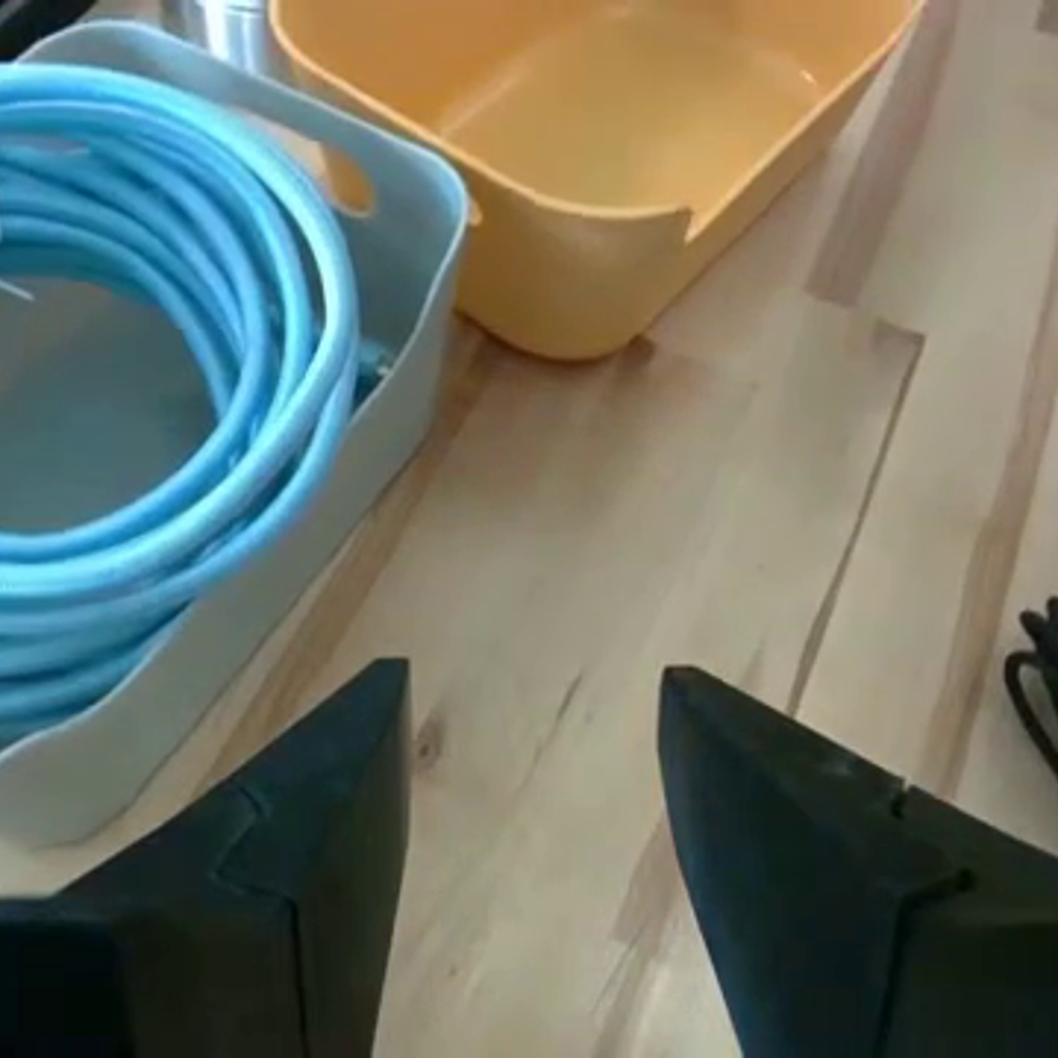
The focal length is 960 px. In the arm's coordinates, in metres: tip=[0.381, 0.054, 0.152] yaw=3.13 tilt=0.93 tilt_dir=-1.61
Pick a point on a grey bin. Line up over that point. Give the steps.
Grey bin: pixel (195, 653)
Spot straight below the gripper: (472, 945)
Offset right in the picture ≈ -0.067 m
Offset up in the picture ≈ 0.056 m
Picture right, in the arm's axes = (cos(yaw), sin(yaw)) = (cos(3.13), sin(3.13)) = (-1.000, 0.012)
Picture up, in the arm's axes = (-sin(yaw), cos(yaw)) = (-0.012, -1.000)
Move = offset right × picture right + offset up × picture up = -0.067 × (-1.000, 0.012) + 0.056 × (-0.012, -1.000) = (0.066, -0.057) m
Target = tip + move = (0.381, 0.054) + (0.066, -0.057) = (0.447, -0.003) m
Distance to move = √(0.066² + (-0.057)²) = 0.087 m
Lined up to begin with (within 0.02 m)? 0.087 ≥ 0.02, so no
